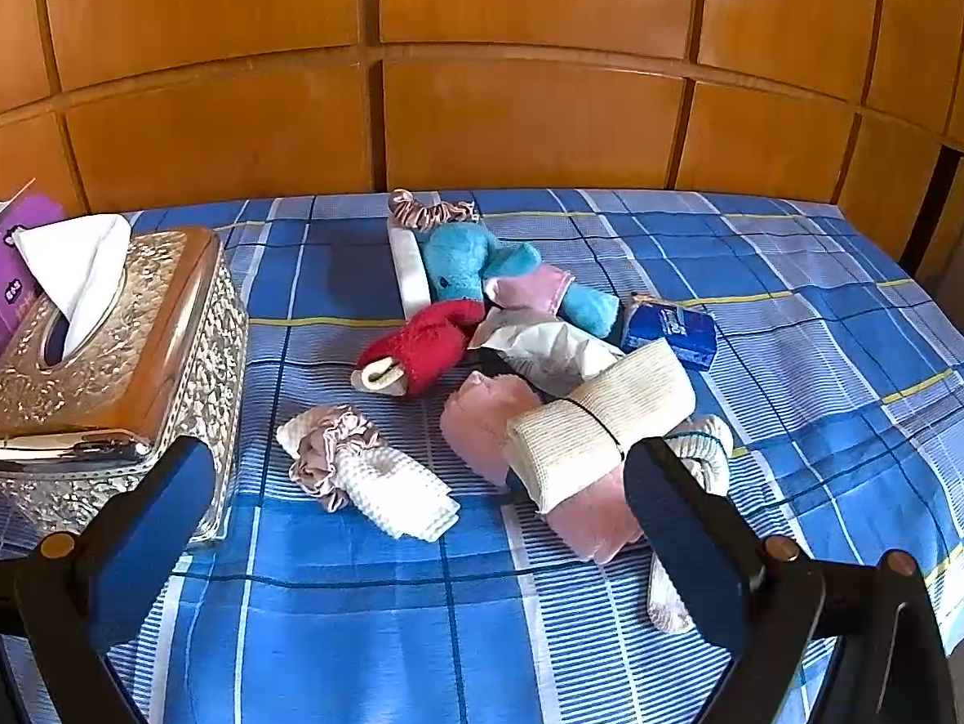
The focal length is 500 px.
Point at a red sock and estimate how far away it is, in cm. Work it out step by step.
Pixel: (430, 341)
Opposite edges: (409, 320), (444, 372)
Apparent span = √((444 - 409)² + (372 - 320)²) = 63 px
True span ≈ 3.8 cm
Distance = focal length · true span / apparent span = 500 · 3.8 / 63 = 30.2 cm
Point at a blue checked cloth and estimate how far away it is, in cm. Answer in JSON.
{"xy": [317, 647], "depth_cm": 18.1}
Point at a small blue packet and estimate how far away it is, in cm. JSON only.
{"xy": [689, 330], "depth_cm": 33.4}
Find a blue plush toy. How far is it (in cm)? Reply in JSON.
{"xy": [462, 256], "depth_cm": 35.6}
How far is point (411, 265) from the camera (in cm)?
34.1
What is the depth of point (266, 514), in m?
0.24
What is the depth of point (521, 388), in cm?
28.0
